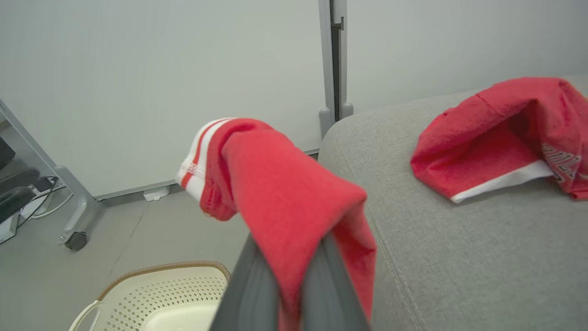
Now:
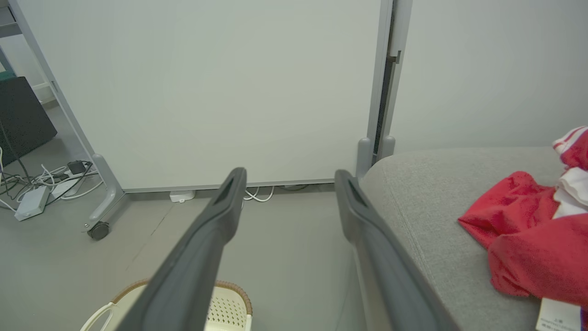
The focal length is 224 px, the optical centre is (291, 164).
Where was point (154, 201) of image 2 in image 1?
[129, 204]
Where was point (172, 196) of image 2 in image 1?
[147, 195]
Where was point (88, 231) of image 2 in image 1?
[65, 243]
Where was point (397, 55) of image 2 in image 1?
[340, 21]
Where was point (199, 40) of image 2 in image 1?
[139, 30]
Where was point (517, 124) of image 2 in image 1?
[463, 75]
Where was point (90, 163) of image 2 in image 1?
[56, 178]
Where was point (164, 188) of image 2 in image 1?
[136, 189]
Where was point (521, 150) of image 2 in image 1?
[457, 95]
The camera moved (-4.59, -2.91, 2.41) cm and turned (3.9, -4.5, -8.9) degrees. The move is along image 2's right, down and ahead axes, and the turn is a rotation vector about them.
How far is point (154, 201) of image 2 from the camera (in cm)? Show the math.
Match in image 1: (129, 204)
Lens distortion: small
Without the rotation = (129, 204) rotated by (-3.9, 4.5, 8.9) degrees = (148, 194)
Disparity in y = 194 - 201 = -7 px, too small to triangulate
Estimated depth: about 92.3 cm
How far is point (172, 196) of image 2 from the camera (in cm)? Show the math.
Match in image 1: (147, 195)
Lens distortion: small
Without the rotation = (147, 195) rotated by (-3.9, 4.5, 8.9) degrees = (166, 188)
Disparity in y = 188 - 196 = -8 px, too small to triangulate
Estimated depth: about 90.3 cm
